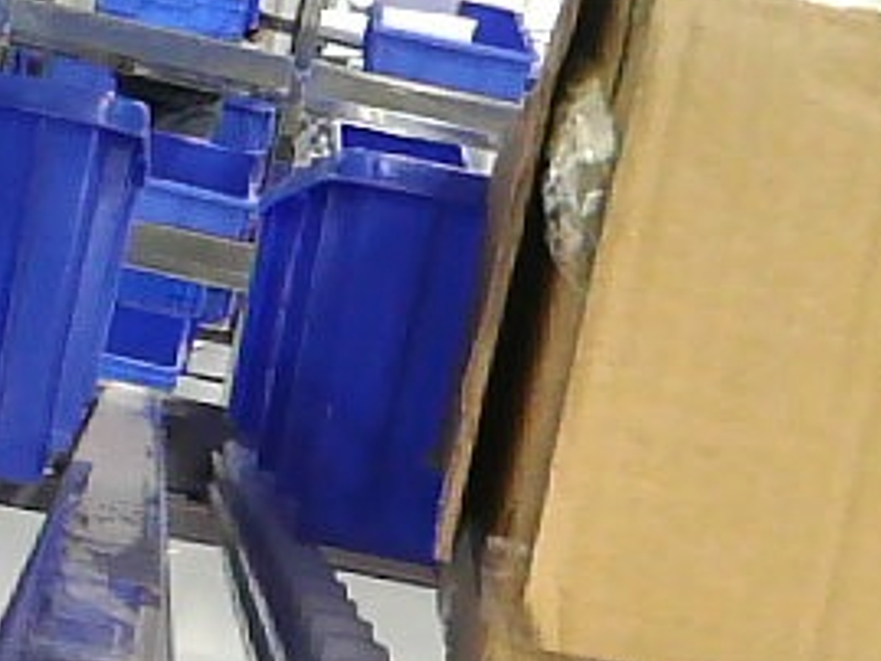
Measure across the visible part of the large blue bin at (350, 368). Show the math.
True size ≈ 17.3 cm
Edge pixels: (323, 540), (385, 156)
Size in pixels = √((385 - 323)² + (540 - 156)²) = 389 px
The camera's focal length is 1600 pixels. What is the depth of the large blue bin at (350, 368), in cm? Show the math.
Depth = focal length · true size / size in pixels = 1600 · 17.3 / 389 = 71.2 cm
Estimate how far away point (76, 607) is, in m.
0.378
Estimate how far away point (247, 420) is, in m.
1.065
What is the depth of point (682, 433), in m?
0.377
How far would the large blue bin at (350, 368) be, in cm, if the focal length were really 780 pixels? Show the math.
Depth = focal length · true size / size in pixels = 780 · 17.3 / 389 = 34.7 cm
